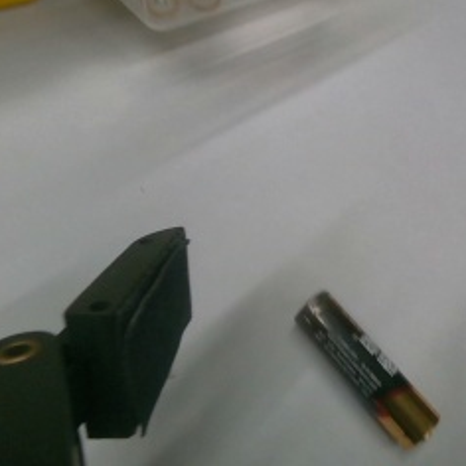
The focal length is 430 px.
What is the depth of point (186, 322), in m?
0.096
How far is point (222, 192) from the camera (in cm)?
16.4
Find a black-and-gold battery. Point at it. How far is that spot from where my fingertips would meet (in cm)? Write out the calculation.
Where the fingertips would meet: at (326, 257), depth: about 11.4 cm
Black-and-gold battery: at (366, 370), depth: about 12.2 cm
Ahead = object depth - fingertip depth = 12.2 - 11.4 = 0.8 cm
Right of the fingertips: about 1.2 cm
Down from the fingertips: about 3.3 cm
Straight-line distance = sqrt(ahead^2 + right^2 + down^2) = sqrt(0.8^2 + 1.2^2 + 3.3^2) = 3.6 cm
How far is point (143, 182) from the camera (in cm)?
15.9
